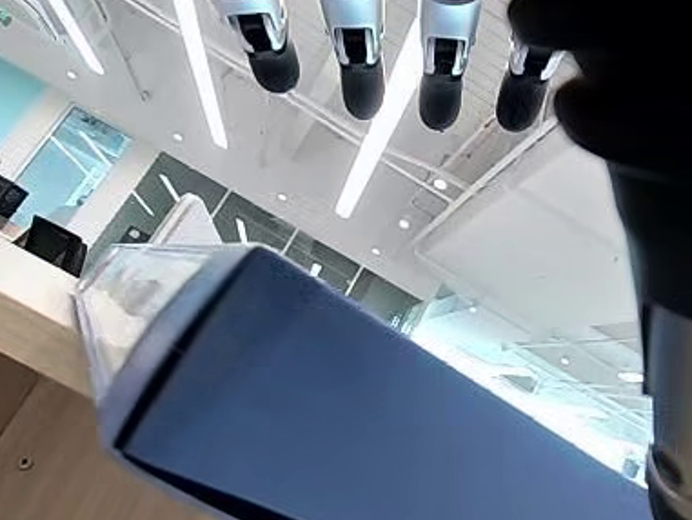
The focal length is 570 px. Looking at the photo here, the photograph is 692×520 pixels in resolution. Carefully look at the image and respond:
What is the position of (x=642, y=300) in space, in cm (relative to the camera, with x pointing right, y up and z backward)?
(4.3, -0.6, -7.8)

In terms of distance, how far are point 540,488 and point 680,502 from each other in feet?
0.24

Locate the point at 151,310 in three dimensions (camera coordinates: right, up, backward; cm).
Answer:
(-5.7, -1.5, -17.7)

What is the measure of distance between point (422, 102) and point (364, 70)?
0.02 meters

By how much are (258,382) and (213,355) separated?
18 millimetres

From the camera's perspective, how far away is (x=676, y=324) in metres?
0.07

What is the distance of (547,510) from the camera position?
0.523 feet

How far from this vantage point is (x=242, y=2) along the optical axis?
0.13 m

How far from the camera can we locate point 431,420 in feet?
0.46

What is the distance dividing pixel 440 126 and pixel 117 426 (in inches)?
4.99

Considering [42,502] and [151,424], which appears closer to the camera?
[151,424]

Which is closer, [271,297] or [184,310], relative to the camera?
[271,297]

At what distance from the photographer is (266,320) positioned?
0.394 ft

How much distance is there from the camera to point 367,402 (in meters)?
0.13

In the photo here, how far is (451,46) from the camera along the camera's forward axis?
161 millimetres

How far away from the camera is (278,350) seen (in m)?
0.12

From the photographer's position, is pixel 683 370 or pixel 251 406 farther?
pixel 251 406
